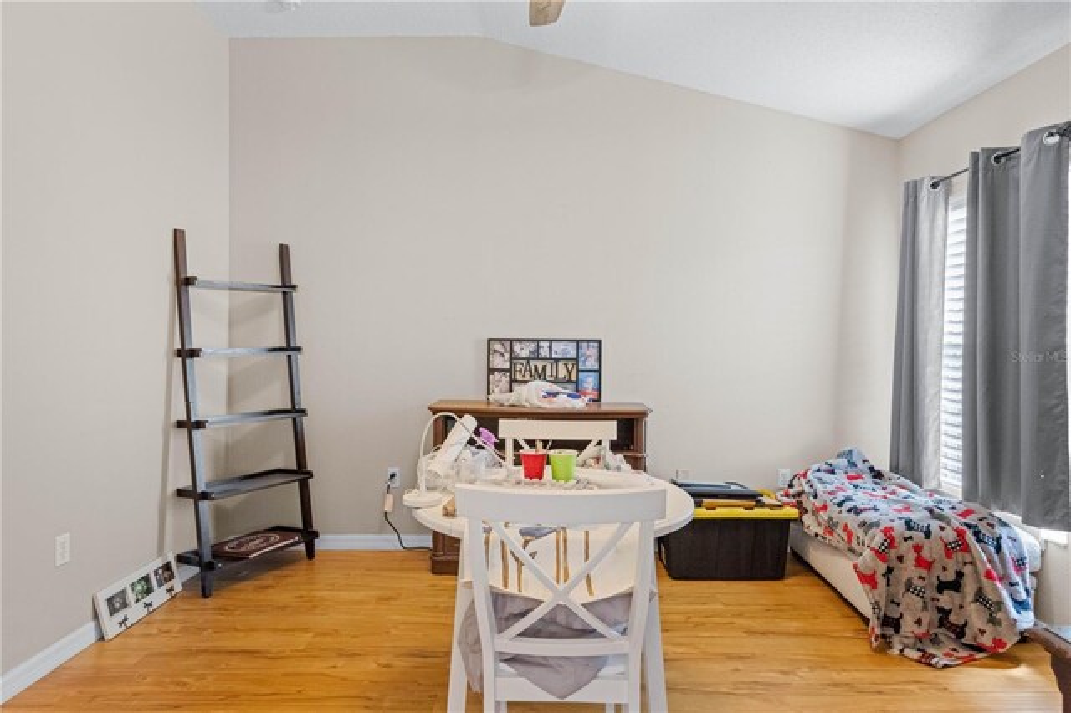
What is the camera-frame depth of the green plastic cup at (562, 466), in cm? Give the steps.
Edge pixels: (562, 449), (562, 483)
True size across the line of sight ≈ 10.0 cm
Size in pixels = 483 - 449 = 34 px
Focal length ≈ 630 px
Distance from the camera = focal length * true size / size in pixels = 630 * 10.0 / 34 = 185.3 cm
